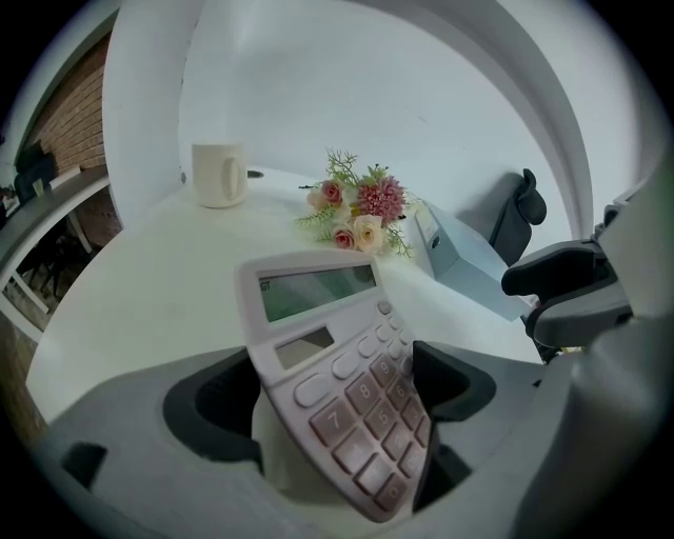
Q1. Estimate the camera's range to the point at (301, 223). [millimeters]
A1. roughly 226mm

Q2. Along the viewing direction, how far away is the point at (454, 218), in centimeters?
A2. roughly 40.3cm

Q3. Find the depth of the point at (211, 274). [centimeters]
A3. roughly 12.9cm

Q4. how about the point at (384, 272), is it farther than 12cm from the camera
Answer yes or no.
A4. yes

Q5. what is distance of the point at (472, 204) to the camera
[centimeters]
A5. roughly 50.2cm

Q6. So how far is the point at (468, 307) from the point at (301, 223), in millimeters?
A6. roughly 292mm

